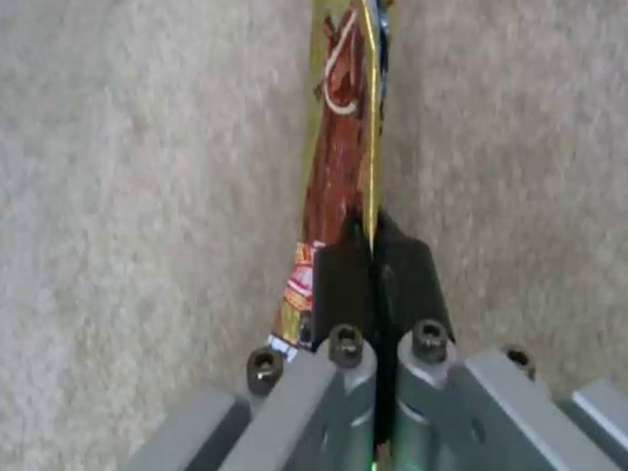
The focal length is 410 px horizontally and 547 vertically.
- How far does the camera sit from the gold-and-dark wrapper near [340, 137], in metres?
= 0.139
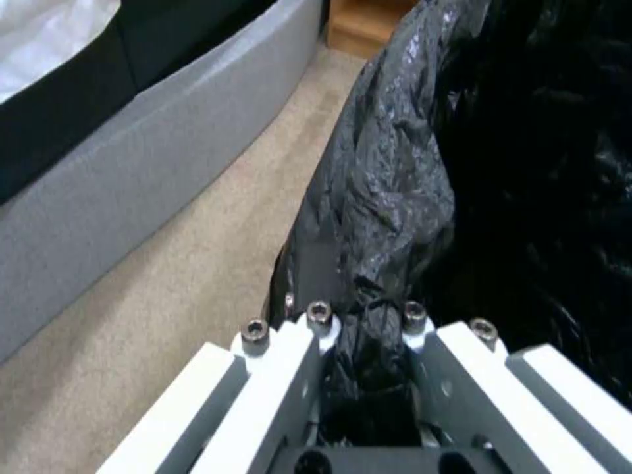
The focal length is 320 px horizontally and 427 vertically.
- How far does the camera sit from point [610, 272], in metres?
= 0.198
